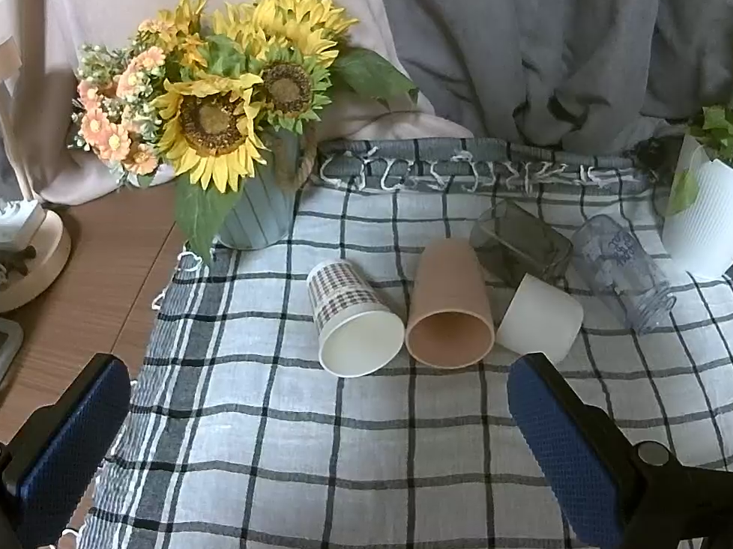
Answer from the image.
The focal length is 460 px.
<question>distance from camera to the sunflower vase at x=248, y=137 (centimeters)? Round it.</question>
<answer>34 cm.</answer>
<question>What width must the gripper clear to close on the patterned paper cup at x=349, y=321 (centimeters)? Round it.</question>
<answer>6 cm.</answer>
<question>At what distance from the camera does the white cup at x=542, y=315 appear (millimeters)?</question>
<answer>345 mm.</answer>
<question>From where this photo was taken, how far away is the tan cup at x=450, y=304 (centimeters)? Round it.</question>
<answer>35 cm.</answer>
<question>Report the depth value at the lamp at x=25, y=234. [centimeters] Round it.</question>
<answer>51 cm.</answer>
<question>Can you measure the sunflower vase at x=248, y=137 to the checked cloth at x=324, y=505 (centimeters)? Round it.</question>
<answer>28 cm.</answer>
